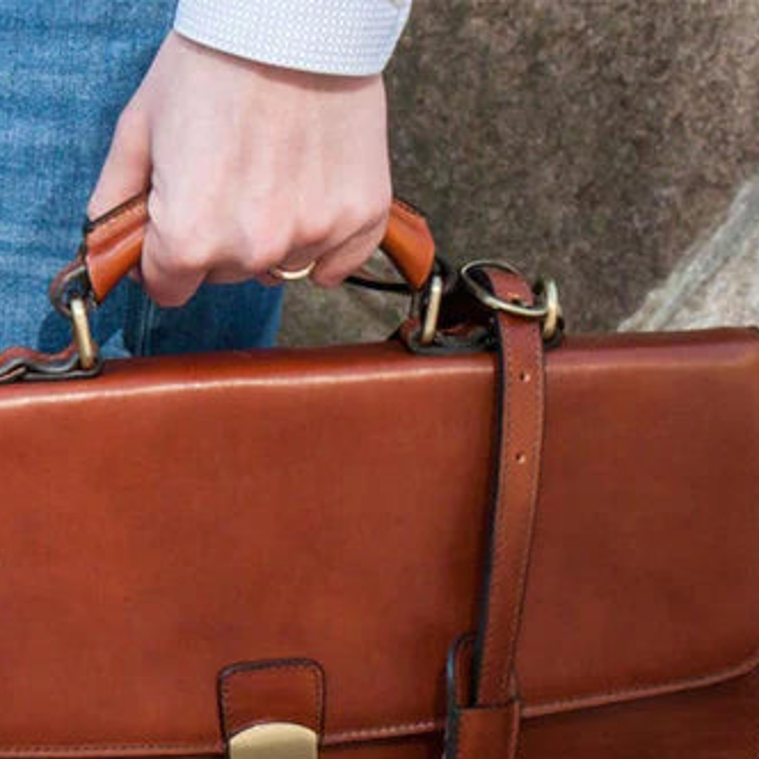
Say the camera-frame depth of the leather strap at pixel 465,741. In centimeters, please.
Approximately 124.4 cm.
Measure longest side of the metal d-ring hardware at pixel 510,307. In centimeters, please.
Approximately 4.3 cm.
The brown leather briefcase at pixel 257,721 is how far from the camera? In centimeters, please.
Approximately 124.6 cm.
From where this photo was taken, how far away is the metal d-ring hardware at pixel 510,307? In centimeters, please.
Approximately 122.5 cm.
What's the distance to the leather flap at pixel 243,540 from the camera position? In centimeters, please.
Approximately 122.7 cm.
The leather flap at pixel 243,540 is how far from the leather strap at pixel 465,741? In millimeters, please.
Approximately 117 mm.
